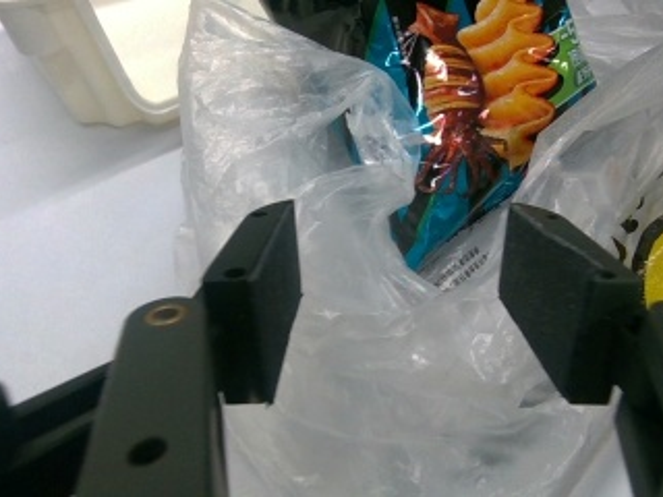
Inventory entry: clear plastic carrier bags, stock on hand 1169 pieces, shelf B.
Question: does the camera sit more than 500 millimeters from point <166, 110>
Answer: no

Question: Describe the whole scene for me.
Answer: A black two-fingered gripper is held over a crumpled clear plastic bag on a white surface. Inside the bag is a shiny snack packet in blue and black, with a picture of a grilled squid and wavy chips. Part of an off-white container is visible at the top left, and something yellow and black shows at the right edge.

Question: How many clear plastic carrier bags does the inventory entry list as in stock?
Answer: The entry lists 1169 pieces in stock.

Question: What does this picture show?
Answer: It shows a black gripper over a clear plastic bag that holds a blue and black snack packet, with part of an off-white container nearby.

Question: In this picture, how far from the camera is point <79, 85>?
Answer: Point <79, 85> sits about 251 millimeters away.

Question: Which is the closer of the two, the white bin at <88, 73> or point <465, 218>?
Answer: Point <465, 218>, by the look of it.

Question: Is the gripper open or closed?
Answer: It is open.

